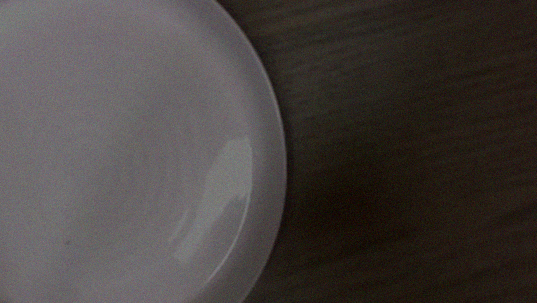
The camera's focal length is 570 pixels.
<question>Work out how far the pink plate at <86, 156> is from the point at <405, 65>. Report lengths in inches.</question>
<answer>~5.6 inches</answer>
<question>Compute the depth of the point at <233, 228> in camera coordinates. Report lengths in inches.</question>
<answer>~9.9 inches</answer>
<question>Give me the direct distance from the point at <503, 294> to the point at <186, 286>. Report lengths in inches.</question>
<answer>~5.3 inches</answer>
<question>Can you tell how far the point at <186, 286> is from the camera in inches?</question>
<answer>~10.0 inches</answer>
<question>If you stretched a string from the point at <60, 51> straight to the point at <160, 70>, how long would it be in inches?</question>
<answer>~1.9 inches</answer>
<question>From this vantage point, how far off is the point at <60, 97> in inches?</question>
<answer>~10.0 inches</answer>
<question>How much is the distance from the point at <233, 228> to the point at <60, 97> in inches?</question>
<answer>~3.9 inches</answer>
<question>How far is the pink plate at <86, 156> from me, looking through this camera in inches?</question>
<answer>~10.1 inches</answer>
